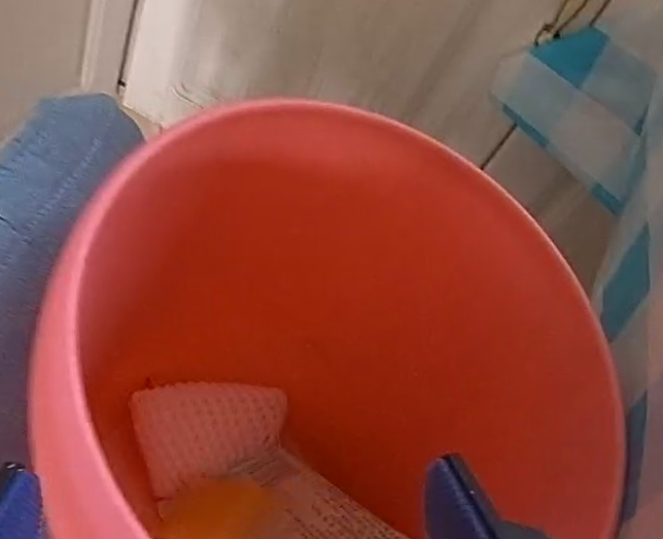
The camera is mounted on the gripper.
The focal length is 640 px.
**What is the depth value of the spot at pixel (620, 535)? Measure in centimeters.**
Depth: 18.5 cm.

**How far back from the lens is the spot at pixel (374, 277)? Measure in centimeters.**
Somewhere near 30.3 cm.

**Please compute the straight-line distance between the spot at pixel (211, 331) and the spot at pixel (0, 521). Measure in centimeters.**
I get 25.6 cm.

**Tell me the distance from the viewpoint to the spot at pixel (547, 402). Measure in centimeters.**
Around 25.5 cm.

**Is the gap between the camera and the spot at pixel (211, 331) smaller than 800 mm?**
Yep

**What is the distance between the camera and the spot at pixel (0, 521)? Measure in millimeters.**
Maybe 82 mm.

